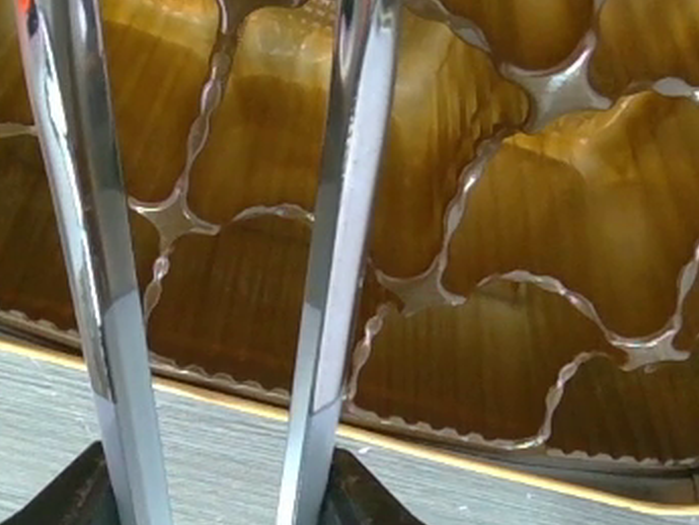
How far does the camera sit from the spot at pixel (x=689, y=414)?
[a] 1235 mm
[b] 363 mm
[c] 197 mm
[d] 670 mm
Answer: [c]
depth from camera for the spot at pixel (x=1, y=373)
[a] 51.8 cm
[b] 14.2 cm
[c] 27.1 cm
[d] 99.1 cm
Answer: [c]
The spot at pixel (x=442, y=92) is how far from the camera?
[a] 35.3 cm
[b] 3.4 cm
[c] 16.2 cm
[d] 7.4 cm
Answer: [c]
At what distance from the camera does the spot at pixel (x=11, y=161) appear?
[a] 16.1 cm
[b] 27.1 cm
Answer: [a]
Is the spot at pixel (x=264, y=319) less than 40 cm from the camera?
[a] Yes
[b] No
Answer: [a]
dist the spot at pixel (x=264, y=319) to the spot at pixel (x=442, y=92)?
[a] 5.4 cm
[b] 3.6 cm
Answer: [a]
